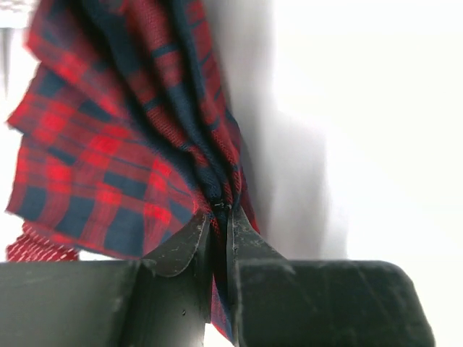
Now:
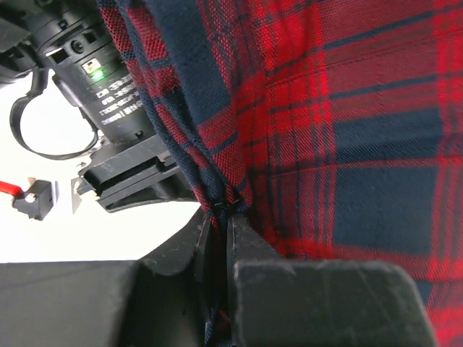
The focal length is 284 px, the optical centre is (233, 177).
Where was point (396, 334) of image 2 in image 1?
on the gripper
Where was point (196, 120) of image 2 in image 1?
moved
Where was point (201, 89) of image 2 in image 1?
moved
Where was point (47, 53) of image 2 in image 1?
out of view
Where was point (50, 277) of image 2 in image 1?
on the gripper
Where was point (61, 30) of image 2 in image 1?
out of view
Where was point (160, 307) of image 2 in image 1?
on the gripper
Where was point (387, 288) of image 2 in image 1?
on the gripper
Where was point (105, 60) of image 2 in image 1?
out of view
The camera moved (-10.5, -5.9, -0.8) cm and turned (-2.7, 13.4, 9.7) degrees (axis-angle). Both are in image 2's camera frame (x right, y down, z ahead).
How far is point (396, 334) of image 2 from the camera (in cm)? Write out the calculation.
Same point in image 1: it moves with the camera, so can't triangulate
Depth ≈ 2.9 cm
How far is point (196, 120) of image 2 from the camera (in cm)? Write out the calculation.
Same point in image 1: it moved, so can't triangulate
Depth ≈ 10.9 cm
